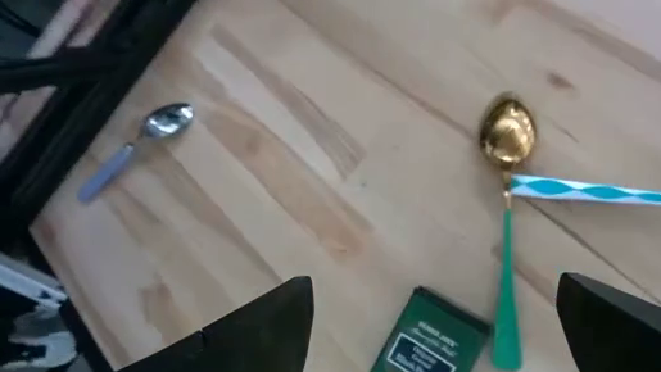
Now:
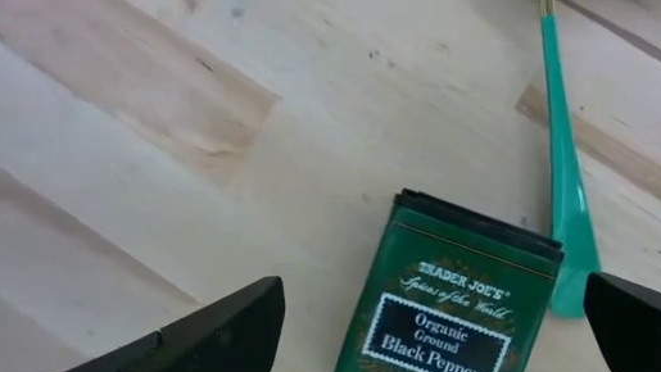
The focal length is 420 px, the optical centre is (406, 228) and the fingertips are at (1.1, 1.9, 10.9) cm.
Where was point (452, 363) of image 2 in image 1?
out of view
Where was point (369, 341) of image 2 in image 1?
[390, 355]
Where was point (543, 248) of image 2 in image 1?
[478, 325]
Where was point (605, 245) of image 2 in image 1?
[527, 332]
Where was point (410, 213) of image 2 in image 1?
[418, 298]
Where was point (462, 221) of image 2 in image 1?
[441, 305]
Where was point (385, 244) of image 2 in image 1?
[406, 310]
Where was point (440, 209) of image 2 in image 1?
[432, 298]
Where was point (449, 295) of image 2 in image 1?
[430, 340]
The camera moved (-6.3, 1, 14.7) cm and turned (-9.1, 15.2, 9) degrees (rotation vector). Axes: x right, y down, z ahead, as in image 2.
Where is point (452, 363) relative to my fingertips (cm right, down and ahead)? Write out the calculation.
In image 1: out of view, so can't triangulate
Depth ≈ 13.4 cm
Right of the camera = (x - centre x) * depth / focal length = (452 - 406) * 13.4 / 420 = 1.5 cm
Down from the camera = (y - centre y) * depth / focal length = (363 - 228) * 13.4 / 420 = 4.3 cm
Offset = (right, down, depth) - fingertips = (1.5, 4.3, 13.4) - (1.1, 1.9, 10.9) = (0.4, 2.4, 2.5) cm
Between the fingers? no
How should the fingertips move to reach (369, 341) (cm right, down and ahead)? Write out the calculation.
In image 1: (390, 355)
Lens distortion: small
With the camera's turn undone = (390, 355) rotated by (9.1, -15.2, -9) degrees = (293, 298)
Parallax in x = 293 - 369 = -76 px
Pixels from centre = 293 - 406 = -113 px
Depth = (focal length * move right - pixels from centre * move ahead) / parallax = (420 * (-6.3) - (-113) * 14.7) / (-76) = (-2646 - (-1661.1)) / (-76) = -984.9 / (-76) = 13.0 cm
Right of the camera = (x - centre x) * depth / focal length = (369 - 406) * 13.0 / 420 = -1.1 cm
Down from the camera = (y - centre y) * depth / focal length = (341 - 228) * 13.0 / 420 = 3.5 cm
Offset = (right, down, depth) - fingertips = (-1.1, 3.5, 13.0) - (1.1, 1.9, 10.9) = (-2.2, 1.6, 2.1) cm
Between the fingers? no
